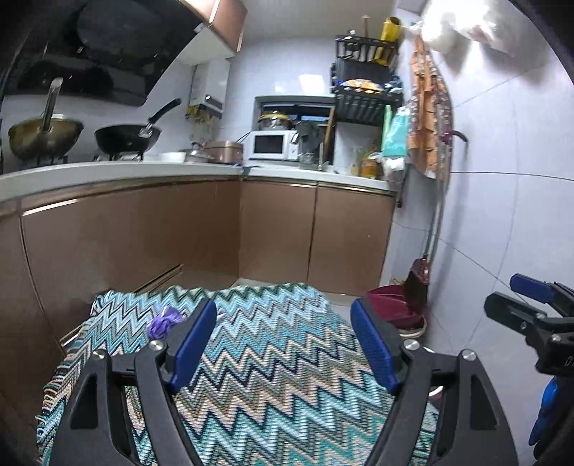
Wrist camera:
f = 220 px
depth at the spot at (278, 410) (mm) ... 244
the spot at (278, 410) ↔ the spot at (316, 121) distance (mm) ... 1989
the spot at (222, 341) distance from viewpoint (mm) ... 374
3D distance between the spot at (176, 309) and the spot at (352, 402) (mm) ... 373
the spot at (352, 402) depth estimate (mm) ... 255
